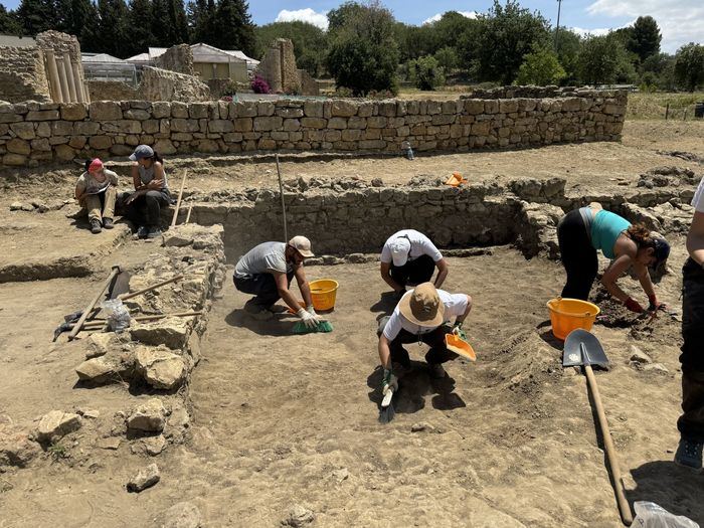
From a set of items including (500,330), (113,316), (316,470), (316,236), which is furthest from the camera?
(316,236)

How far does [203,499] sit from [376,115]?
10.8m

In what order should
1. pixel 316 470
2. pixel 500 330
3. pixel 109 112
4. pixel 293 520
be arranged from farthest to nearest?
pixel 109 112, pixel 500 330, pixel 316 470, pixel 293 520

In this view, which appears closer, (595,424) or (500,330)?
(595,424)

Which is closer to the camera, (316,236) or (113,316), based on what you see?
(113,316)

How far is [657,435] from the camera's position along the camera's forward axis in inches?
138

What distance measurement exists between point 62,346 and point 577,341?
440 cm

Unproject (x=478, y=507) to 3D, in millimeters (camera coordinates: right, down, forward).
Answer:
(699, 1349, 2891)

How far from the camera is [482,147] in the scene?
13.8m

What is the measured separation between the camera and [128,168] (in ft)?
34.4

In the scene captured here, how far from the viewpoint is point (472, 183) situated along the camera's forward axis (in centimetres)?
905

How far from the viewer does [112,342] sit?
4.18 m

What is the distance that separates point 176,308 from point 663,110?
25673mm

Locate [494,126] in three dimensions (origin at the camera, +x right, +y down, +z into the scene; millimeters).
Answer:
(3730, -3612, 13672)

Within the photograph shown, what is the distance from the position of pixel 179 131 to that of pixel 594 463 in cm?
1026

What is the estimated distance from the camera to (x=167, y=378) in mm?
3781

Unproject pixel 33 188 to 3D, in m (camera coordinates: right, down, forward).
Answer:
(-6.03, -1.43, 9.88)

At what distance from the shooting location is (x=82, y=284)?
6203mm

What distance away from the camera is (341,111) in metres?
12.1

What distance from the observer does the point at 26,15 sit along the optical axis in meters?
49.6

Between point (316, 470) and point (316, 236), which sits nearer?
point (316, 470)

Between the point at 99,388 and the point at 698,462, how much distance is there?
13.1 ft

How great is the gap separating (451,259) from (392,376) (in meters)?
4.22
